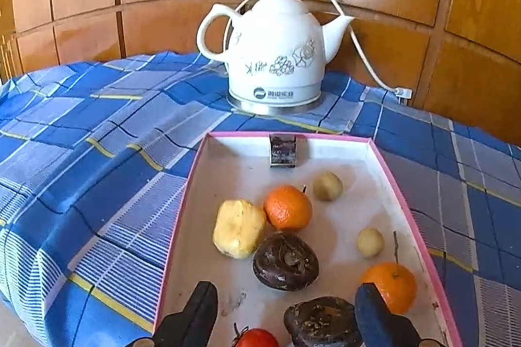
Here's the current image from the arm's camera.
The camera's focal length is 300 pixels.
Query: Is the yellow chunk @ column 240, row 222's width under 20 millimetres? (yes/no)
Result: no
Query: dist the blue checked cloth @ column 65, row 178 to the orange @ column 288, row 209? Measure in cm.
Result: 26.4 centimetres
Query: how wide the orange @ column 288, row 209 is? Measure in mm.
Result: 36 millimetres
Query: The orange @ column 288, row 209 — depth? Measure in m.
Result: 0.229 metres
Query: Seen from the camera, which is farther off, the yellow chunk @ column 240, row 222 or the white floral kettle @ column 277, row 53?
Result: the white floral kettle
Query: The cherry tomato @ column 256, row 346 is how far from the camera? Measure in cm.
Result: 15.7 centimetres
